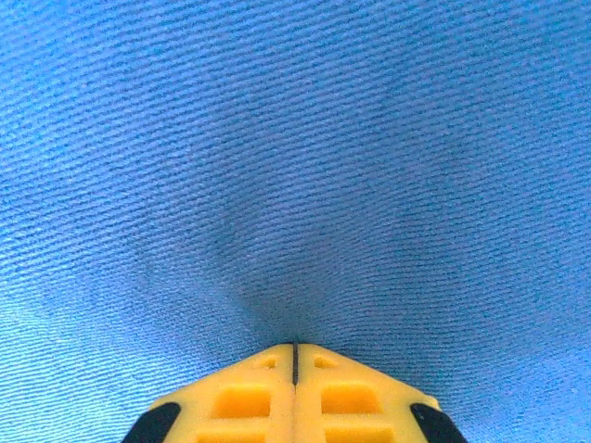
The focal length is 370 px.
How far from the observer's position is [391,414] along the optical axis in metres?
0.060

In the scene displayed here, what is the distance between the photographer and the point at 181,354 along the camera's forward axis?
96 millimetres

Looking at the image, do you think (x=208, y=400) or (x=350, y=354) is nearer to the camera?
(x=208, y=400)

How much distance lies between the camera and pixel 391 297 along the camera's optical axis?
0.289ft

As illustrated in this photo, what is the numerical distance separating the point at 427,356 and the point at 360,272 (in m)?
0.031

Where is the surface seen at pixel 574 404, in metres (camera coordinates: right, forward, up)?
(0.076, 0.098, -0.050)

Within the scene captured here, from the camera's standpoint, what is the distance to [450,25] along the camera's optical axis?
0.068 meters

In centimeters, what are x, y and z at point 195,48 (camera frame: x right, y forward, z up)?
(-1.9, 7.1, 3.4)

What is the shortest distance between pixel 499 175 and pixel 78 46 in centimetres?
9.0

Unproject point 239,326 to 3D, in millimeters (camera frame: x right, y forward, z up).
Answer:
(-14, 91, -26)

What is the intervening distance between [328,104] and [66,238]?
0.068m

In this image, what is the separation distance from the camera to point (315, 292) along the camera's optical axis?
0.086 metres

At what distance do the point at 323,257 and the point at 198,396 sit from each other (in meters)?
0.038

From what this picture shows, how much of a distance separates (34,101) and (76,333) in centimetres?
5.8

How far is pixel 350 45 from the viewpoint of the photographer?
0.230ft

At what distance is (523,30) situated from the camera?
0.224ft

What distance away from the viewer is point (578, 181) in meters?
0.077

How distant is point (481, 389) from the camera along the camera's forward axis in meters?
0.097

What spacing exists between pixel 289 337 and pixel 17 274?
6.9cm
